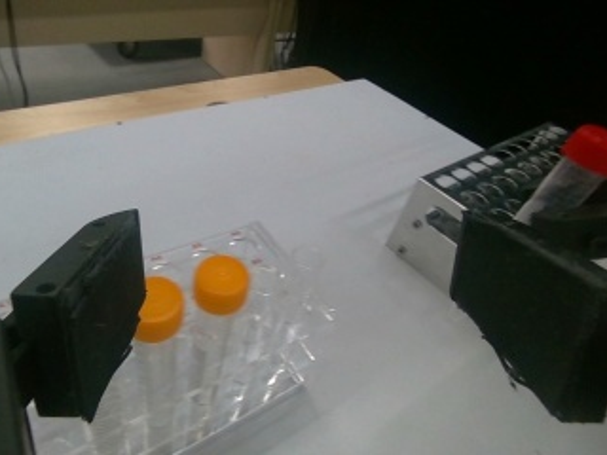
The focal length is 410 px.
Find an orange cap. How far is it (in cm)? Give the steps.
Pixel: (160, 313)
Opposite edges: (156, 342), (167, 278)
Apparent size = sqrt((167 - 156)**2 + (342 - 278)**2) = 65 px
Real size ~ 2.1 cm
Distance from the camera = focal length * real size / apparent size = 410 * 2.1 / 65 = 13.2 cm
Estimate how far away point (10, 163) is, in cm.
36.4
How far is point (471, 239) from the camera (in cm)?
9.3
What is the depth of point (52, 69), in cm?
197.3
